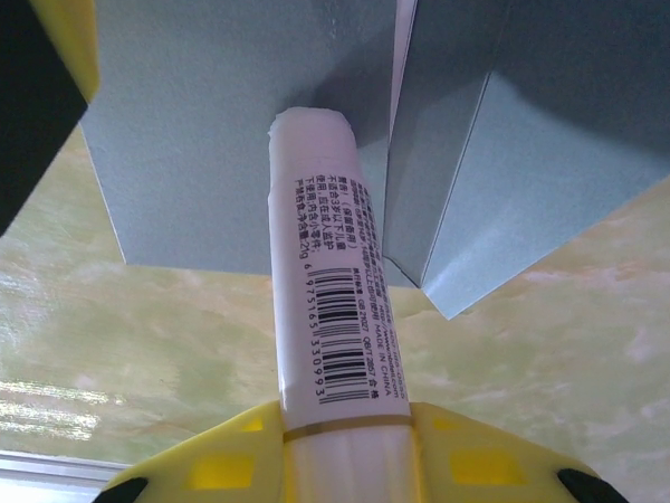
### So how far away from us is the white glue stick at <331, 310> in this picture?
Estimated at 7.9 cm.

### Tell me the distance from the viewpoint to the surface at <625, 31>.
About 9.9 cm from the camera.

### Checking: how far is the surface at <366, 170> from my camera right now?
Around 13.0 cm.

### I'd like the distance from the camera to the surface at <567, 78>.
The camera is 10.7 cm from the surface at <567, 78>.

### What distance separates the surface at <562, 390> from the camera?
That's 21.6 cm.

### which one is more distant the surface at <581, 83> or the surface at <246, 340>
That would be the surface at <246, 340>.

### The surface at <624, 474> — depth?
About 28.7 cm from the camera.

### Tell me the distance between the surface at <366, 170> and the white glue stick at <331, 310>.
The distance is about 6.3 cm.

